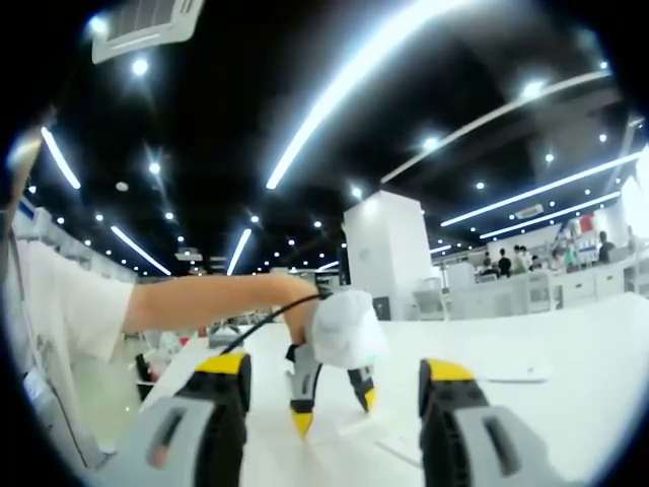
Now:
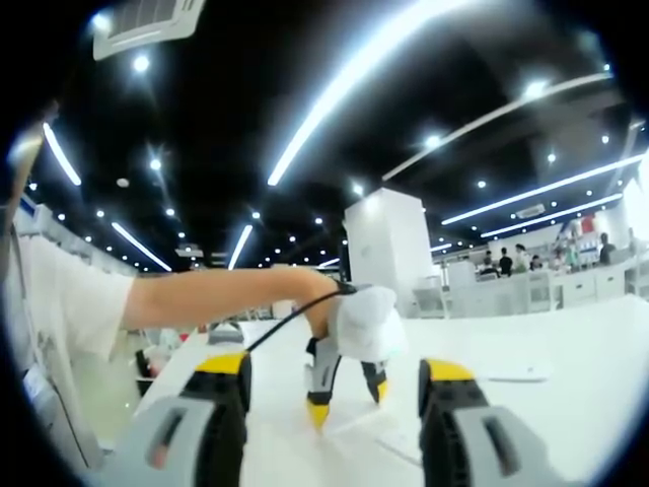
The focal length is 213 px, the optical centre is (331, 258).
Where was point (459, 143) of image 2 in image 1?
[458, 144]
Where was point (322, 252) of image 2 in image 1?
[322, 255]
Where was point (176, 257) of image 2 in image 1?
[176, 261]
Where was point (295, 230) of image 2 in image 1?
[294, 234]
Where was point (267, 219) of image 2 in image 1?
[266, 223]
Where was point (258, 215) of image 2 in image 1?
[256, 219]
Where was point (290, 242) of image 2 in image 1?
[289, 246]
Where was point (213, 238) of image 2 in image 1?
[212, 242]
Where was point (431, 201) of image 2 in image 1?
[430, 203]
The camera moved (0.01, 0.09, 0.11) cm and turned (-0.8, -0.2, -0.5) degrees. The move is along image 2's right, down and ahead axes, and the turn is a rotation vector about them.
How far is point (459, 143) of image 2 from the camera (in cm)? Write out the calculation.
Match in image 1: (458, 144)
Lens distortion: too large to triangulate
Estimated depth ≈ 234.3 cm
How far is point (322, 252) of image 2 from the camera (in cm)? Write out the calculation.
Match in image 1: (322, 255)
Lens distortion: small
Corrected for the turn = (322, 255) rotated by (0.8, 0.2, 0.5) degrees = (323, 252)
Disparity in x = 323 − 322 = 1 px, too small to triangulate
Estimated depth ≈ 503.0 cm
